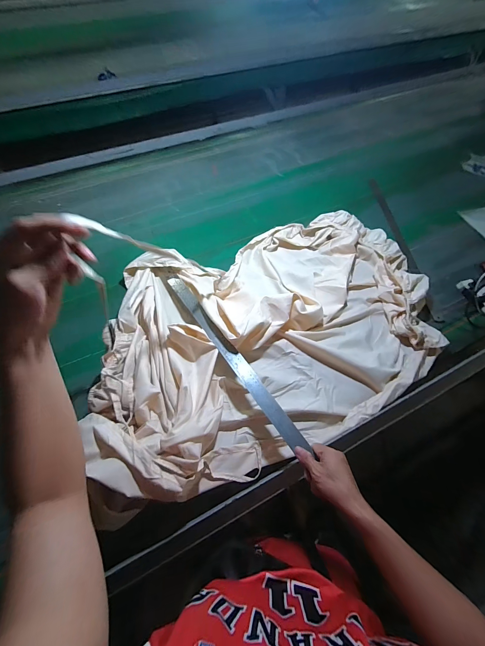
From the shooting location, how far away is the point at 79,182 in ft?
3.382

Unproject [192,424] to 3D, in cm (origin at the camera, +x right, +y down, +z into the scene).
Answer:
(-9.9, 20.0, 53.0)

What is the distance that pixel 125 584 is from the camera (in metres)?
0.473

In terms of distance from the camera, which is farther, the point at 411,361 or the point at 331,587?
the point at 411,361

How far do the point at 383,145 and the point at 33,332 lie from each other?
4.823ft

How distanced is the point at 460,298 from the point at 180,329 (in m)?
0.799

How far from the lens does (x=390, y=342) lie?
0.730 metres

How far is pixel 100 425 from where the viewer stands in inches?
20.59

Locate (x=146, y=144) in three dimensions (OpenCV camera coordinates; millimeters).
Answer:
(-403, -745, 1130)

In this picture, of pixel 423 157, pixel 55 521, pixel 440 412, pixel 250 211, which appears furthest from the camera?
pixel 440 412

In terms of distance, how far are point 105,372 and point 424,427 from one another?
5.074ft

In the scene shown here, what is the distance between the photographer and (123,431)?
522 millimetres

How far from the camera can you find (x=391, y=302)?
2.423 feet

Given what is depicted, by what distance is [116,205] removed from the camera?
36.02 inches

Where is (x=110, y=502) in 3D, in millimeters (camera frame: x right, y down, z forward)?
(-246, 335, 503)

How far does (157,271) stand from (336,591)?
79.6 cm

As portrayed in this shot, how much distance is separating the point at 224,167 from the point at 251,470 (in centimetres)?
100.1

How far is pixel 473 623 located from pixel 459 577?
1.314 m

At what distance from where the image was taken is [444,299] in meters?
0.785

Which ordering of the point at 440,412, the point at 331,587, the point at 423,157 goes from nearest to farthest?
the point at 331,587 → the point at 423,157 → the point at 440,412

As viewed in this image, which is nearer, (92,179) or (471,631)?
(471,631)

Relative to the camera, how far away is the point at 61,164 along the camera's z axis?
1.029 m

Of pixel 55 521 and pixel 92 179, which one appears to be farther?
pixel 92 179
